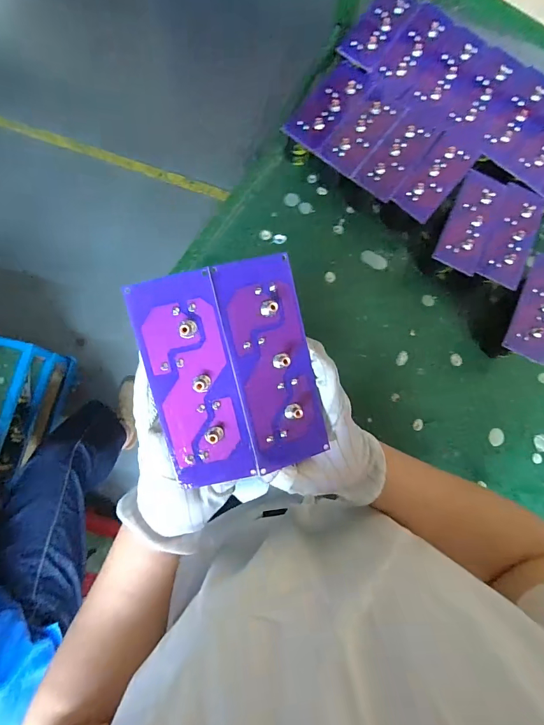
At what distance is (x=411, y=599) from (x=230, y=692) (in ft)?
0.357

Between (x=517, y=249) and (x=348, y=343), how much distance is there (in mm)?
241

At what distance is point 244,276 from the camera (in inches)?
9.39

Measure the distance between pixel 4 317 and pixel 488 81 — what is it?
175.7 cm

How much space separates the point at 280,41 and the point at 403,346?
187.7cm

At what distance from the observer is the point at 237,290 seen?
237mm

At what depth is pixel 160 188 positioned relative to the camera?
164.3cm

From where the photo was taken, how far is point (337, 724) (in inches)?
6.86

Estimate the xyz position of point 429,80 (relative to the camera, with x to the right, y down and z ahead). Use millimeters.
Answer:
(212, -380, 508)

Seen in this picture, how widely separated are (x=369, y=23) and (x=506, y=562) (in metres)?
0.650

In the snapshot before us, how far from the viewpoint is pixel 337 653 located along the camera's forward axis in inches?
7.69

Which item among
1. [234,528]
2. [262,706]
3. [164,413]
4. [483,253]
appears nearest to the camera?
[262,706]

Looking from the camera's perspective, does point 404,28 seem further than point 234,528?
Yes

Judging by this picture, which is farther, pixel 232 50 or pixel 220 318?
pixel 232 50

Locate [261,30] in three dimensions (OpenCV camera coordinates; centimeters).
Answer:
(-4.7, -149.8, 170.0)

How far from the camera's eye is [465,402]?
491 mm

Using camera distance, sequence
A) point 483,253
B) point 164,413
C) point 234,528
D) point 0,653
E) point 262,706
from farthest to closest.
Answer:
1. point 0,653
2. point 483,253
3. point 234,528
4. point 164,413
5. point 262,706

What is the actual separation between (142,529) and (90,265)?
1.741 meters

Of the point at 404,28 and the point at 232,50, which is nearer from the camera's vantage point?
the point at 404,28

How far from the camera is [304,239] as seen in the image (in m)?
0.511

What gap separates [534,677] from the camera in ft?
0.609

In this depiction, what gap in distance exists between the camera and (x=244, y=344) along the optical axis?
0.240 m

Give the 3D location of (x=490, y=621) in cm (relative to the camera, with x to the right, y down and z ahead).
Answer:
(12.1, 14.4, 21.0)
